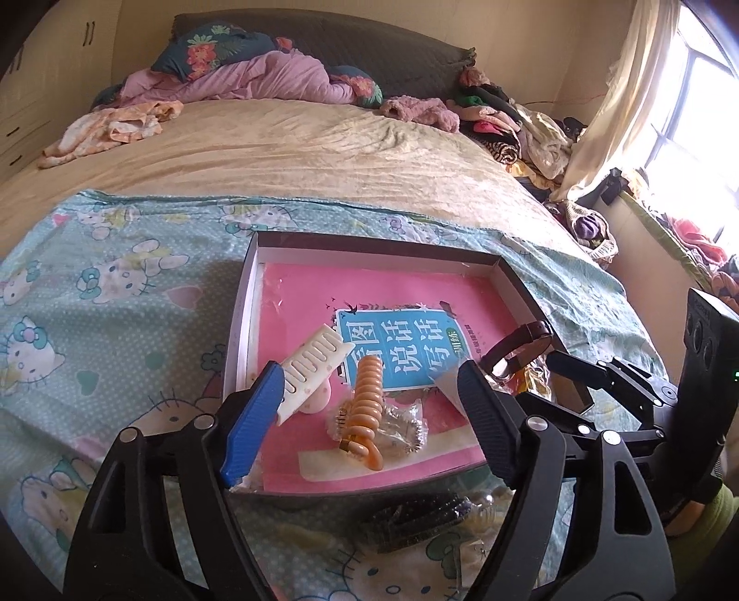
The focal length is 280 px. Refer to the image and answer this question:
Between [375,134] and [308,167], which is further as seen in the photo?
[375,134]

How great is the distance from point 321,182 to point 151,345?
1.216 ft

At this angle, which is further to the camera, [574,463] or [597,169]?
[597,169]

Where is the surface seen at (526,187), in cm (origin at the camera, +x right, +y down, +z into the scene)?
(97.7, -66.1, 147.8)

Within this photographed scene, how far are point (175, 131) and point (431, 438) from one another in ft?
2.92

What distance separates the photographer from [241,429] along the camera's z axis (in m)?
0.07

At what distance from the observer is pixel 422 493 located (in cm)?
15.9

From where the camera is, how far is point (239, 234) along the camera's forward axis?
11.73 inches

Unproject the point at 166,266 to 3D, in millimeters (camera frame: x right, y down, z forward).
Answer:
(-204, -29, 234)

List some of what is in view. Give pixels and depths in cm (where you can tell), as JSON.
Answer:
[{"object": "box", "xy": [370, 248], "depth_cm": 30.0}, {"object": "orange spiral hair tie", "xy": [367, 398]}, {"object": "white comb clip", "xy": [312, 365], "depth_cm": 17.0}, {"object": "small crinkled clear packet", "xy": [397, 423]}]

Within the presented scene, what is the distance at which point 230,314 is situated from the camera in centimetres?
22.0

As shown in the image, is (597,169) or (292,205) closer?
(292,205)

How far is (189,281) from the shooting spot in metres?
0.23

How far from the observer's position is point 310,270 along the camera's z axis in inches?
11.27

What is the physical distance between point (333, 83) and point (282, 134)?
2.690 feet

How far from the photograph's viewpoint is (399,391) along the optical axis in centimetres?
21.2

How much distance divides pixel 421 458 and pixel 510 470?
5.08 inches

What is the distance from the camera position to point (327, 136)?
0.68m
